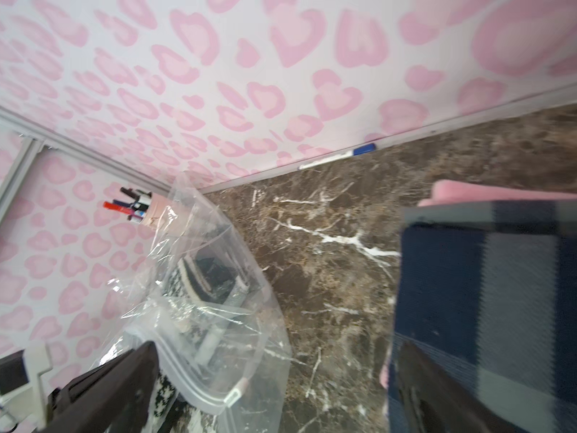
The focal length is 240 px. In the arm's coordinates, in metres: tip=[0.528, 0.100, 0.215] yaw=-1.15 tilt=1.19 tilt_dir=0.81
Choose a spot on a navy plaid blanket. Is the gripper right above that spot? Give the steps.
Navy plaid blanket: at (509, 307)
Where the gripper would land: (428, 373)
Offset right in the image ~ 0.074 m
Offset up in the image ~ 0.028 m
Image right, in the arm's axes = (cos(yaw), sin(yaw)) = (cos(-1.15), sin(-1.15)) = (0.408, -0.913)
Image up, in the arm's axes = (-sin(yaw), cos(yaw)) = (0.913, 0.408)
Move = offset right * image right + offset up * image up = 0.074 * (0.408, -0.913) + 0.028 * (0.913, 0.408) = (0.056, -0.056) m
New position = tip + move = (0.528, 0.100) + (0.056, -0.056) = (0.584, 0.044) m
Distance to move = sqrt(0.056**2 + (-0.056)**2) = 0.079 m
Lined up (within 0.02 m)? 0.079 >= 0.02, so no
